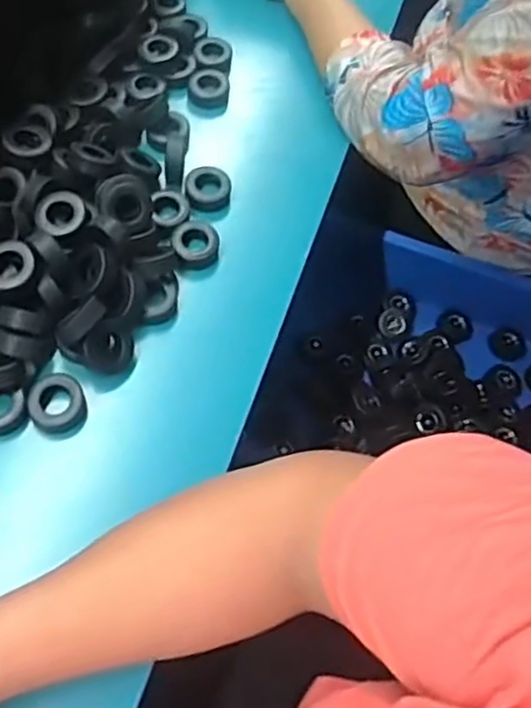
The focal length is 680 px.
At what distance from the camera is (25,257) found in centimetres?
45.0

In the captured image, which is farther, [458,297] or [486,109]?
[458,297]

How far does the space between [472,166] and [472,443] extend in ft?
1.017

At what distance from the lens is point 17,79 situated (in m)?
0.547

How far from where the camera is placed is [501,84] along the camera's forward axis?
1.686 ft

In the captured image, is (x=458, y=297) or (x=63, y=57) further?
(x=458, y=297)

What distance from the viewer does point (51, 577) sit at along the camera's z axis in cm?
37.6

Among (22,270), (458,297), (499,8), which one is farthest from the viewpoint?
(458,297)

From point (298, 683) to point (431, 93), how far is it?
0.447 m

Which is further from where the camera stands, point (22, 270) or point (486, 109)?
point (486, 109)

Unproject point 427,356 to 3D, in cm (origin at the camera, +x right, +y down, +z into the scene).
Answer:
(18.4, -0.4, 83.6)

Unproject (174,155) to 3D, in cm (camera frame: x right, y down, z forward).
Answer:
(-7.4, -16.2, 53.3)

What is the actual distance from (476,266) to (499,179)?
12.5 cm

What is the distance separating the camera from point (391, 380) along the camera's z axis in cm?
80.6

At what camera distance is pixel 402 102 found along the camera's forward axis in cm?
55.1

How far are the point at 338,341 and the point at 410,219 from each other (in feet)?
0.575

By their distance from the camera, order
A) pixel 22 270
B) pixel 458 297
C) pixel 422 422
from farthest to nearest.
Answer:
pixel 458 297 → pixel 422 422 → pixel 22 270

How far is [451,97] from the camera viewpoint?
1.723 ft

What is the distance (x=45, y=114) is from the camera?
1.695 feet

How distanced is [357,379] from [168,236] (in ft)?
1.136

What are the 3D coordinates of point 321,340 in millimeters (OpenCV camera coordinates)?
(61, -21, 792)

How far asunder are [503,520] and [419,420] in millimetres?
465

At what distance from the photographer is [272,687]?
1.719ft
